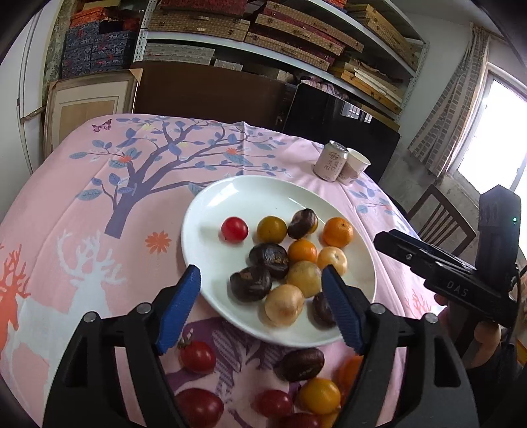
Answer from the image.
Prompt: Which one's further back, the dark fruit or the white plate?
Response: The white plate.

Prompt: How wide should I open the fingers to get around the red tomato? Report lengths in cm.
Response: 3.1 cm.

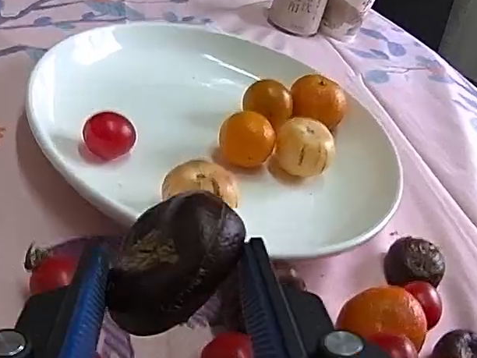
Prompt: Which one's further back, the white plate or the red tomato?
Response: The white plate.

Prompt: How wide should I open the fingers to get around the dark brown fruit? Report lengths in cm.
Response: 2.7 cm.

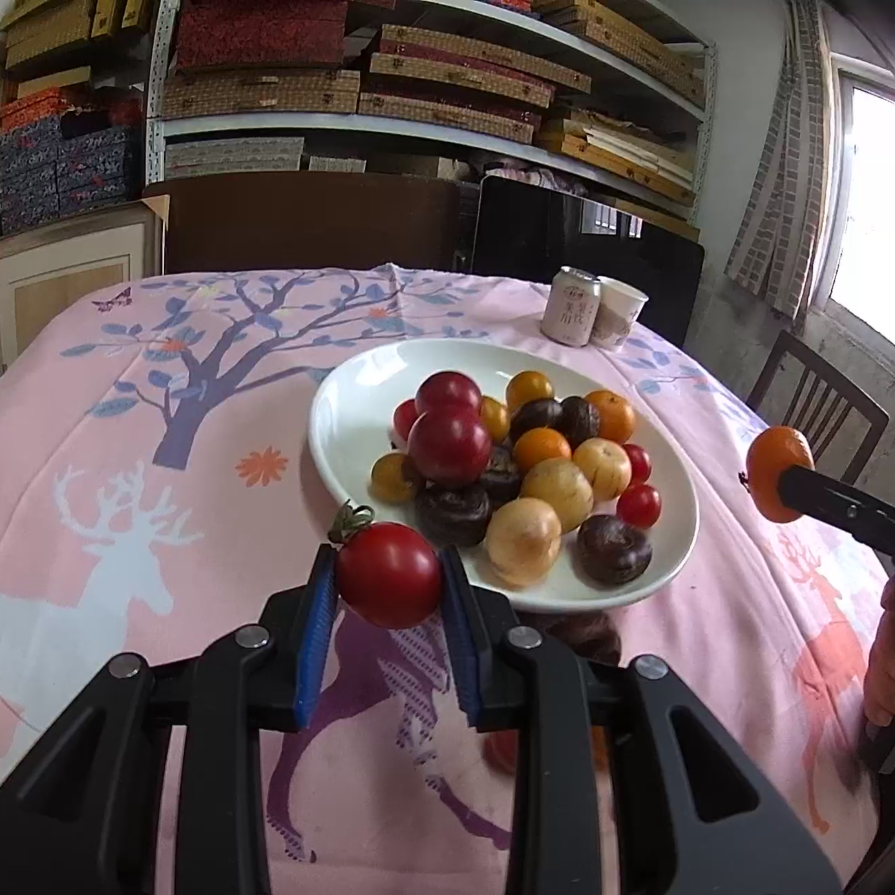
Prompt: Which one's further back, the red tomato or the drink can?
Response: The drink can.

